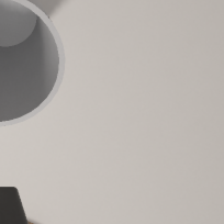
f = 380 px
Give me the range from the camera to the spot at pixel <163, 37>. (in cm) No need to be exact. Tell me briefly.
Relative to the camera, the spot at pixel <163, 37> sits at a depth of 28 cm.
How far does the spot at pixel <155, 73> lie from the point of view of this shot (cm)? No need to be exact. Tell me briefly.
In this image, the depth of the spot at pixel <155, 73> is roughly 30 cm.
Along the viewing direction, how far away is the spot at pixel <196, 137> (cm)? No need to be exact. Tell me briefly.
The z-distance from the camera to the spot at pixel <196, 137> is 33 cm.
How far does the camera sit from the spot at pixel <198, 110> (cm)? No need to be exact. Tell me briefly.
In camera coordinates, the spot at pixel <198, 110> has a depth of 32 cm.
